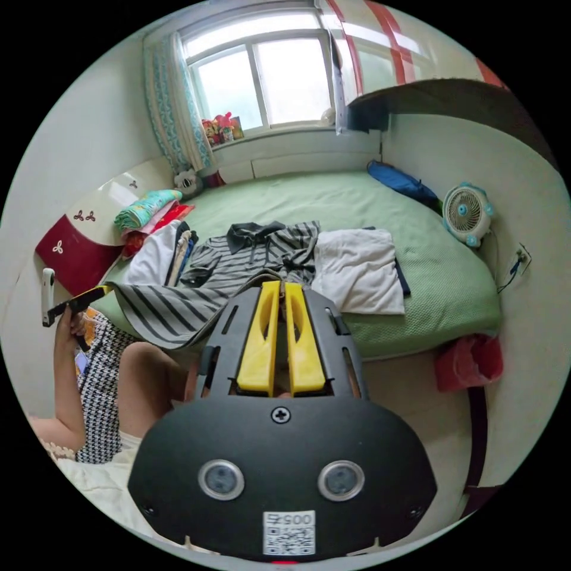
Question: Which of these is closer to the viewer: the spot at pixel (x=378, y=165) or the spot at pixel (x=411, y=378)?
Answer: the spot at pixel (x=411, y=378)

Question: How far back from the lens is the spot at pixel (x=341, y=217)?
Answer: 67.7 cm

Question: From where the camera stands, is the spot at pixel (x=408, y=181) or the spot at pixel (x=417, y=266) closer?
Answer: the spot at pixel (x=417, y=266)

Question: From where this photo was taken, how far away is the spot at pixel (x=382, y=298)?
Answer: 38.6 cm

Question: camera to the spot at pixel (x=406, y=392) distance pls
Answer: 58.4 cm

